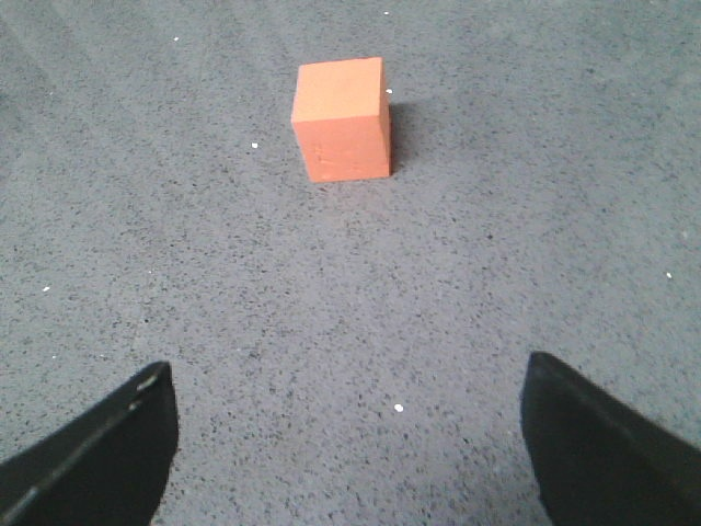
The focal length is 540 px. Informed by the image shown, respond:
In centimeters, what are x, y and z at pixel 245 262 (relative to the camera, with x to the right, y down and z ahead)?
(-7.1, 0.9, 37.9)

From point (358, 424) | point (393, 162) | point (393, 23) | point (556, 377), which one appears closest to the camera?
point (556, 377)

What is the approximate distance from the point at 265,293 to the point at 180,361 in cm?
6.8

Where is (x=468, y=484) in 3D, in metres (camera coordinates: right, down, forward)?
(0.062, 0.119, 0.277)

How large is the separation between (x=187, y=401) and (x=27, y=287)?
0.168 metres

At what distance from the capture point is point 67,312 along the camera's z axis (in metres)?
0.381

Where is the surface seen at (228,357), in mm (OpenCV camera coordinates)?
(-75, 67, 340)

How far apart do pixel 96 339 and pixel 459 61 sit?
35.4 centimetres

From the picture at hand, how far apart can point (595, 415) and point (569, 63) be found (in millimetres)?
413

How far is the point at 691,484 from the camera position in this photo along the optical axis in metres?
0.069

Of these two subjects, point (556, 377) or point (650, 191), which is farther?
point (650, 191)

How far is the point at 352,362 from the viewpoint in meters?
0.323

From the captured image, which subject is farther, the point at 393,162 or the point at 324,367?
the point at 393,162

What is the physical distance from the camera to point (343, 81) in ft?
1.225

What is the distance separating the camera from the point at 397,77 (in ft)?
1.513

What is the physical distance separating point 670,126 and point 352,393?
11.39 inches

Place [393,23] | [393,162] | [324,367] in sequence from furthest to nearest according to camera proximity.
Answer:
[393,23], [393,162], [324,367]

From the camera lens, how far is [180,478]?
0.996 ft

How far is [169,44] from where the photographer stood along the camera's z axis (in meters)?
0.548

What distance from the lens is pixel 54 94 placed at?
0.532 meters

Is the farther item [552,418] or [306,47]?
[306,47]

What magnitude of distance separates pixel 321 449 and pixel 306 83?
0.241 metres

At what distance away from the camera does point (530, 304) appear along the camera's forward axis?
0.325 m
